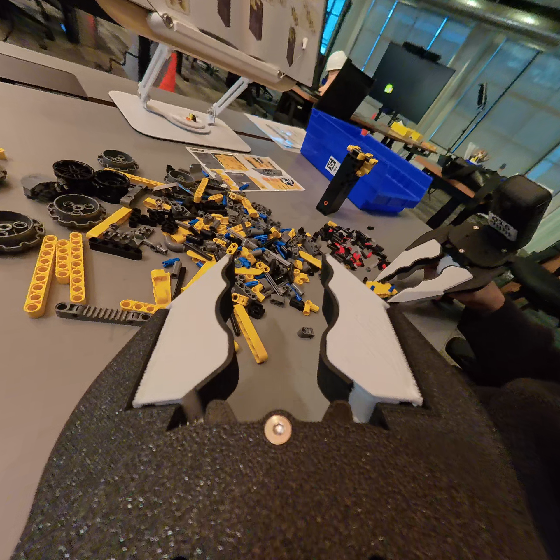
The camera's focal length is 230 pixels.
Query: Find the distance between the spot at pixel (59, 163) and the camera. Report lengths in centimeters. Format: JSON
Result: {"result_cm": 21.8}
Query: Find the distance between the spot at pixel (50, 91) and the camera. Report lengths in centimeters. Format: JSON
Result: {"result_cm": 34.8}
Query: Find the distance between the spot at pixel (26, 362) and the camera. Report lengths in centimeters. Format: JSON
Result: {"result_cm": 13.3}
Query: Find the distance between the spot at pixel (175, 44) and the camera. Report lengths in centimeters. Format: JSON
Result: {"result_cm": 29.8}
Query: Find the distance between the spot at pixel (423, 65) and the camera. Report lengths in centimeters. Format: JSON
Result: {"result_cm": 428.2}
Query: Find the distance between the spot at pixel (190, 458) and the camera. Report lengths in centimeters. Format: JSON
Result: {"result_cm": 4.7}
